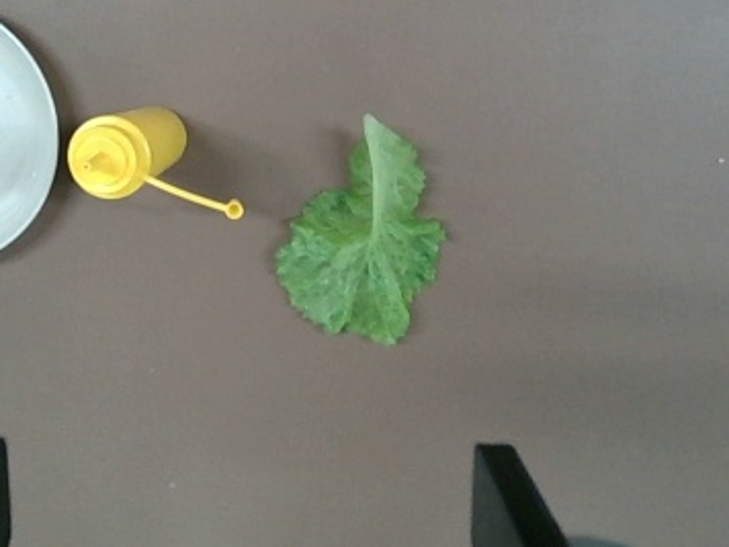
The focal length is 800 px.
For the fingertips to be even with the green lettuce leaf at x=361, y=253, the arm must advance 40.8 cm.
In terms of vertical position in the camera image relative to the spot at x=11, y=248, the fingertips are further down.
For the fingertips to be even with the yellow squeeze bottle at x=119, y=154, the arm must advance 28.5 cm.
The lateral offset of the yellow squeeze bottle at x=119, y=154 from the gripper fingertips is 8.7 cm left.
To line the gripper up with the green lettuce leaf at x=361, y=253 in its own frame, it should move 5.9 cm right and 4.5 cm down.
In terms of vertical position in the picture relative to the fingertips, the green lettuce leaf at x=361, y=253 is further up.
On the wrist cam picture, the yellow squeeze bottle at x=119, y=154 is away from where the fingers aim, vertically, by 3.8 cm up.
